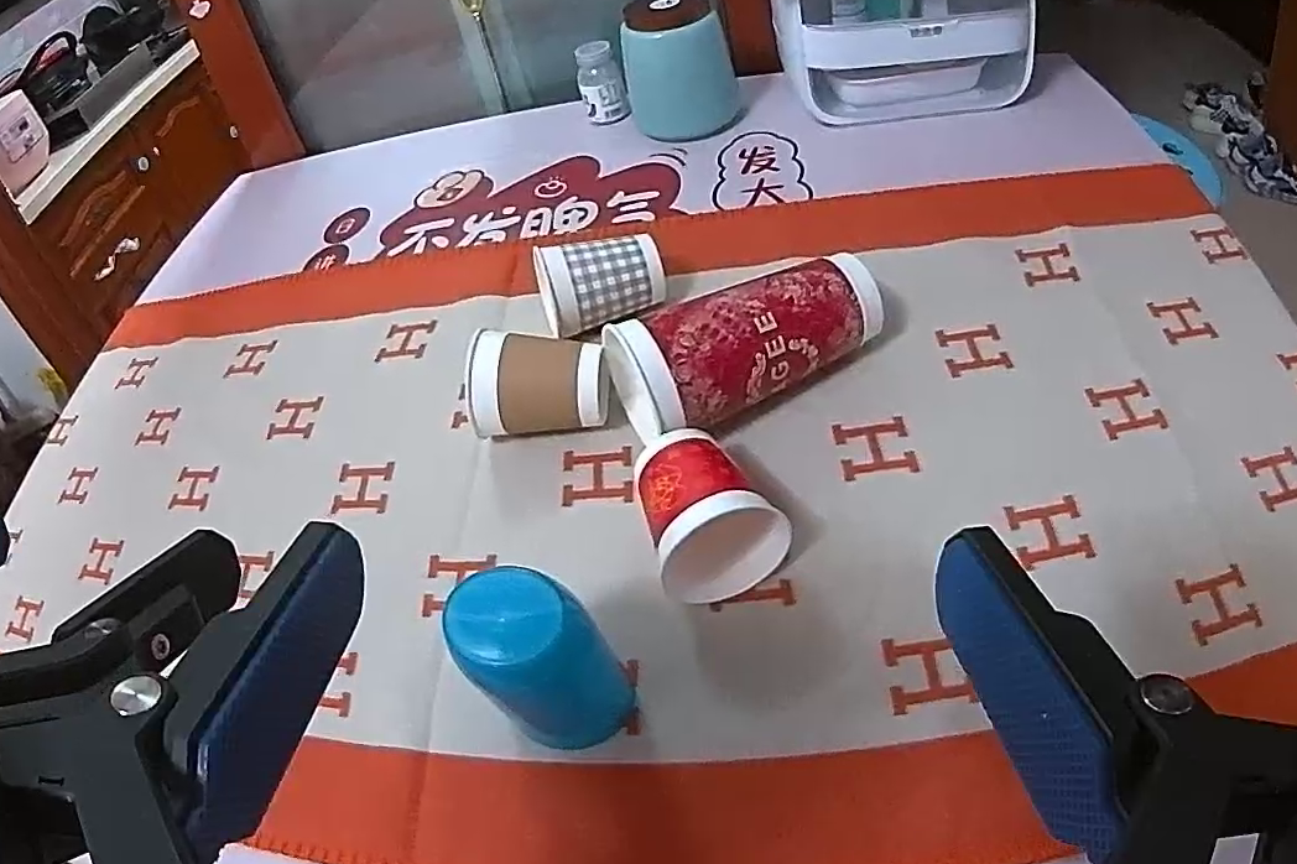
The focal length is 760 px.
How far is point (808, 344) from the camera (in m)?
0.48
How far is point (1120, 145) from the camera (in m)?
0.66
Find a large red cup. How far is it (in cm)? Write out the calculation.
Pixel: (694, 363)
Edge pixels: (730, 287), (766, 400)
Size in pixels = sqrt((766 - 730)^2 + (400 - 287)^2) = 119 px
True size: about 7.6 cm
Distance from the camera = focal length * true size / size in pixels = 760 * 7.6 / 119 = 48.5 cm
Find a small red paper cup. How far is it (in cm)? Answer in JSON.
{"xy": [723, 536], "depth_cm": 40.3}
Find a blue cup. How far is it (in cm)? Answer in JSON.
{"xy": [524, 638], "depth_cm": 31.3}
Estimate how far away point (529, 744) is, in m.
0.37
